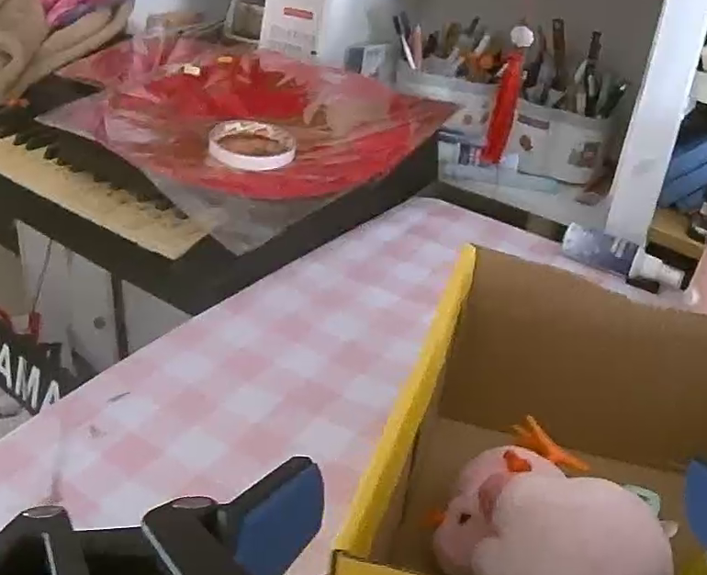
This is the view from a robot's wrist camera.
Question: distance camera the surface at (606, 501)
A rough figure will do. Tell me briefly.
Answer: In camera coordinates, the surface at (606, 501) has a depth of 24 centimetres.

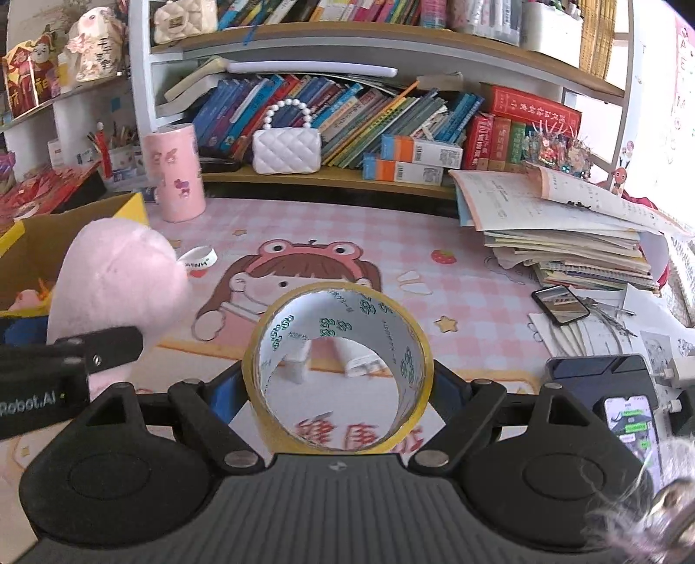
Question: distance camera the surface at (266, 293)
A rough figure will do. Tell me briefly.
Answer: In camera coordinates, the surface at (266, 293) has a depth of 37 centimetres.

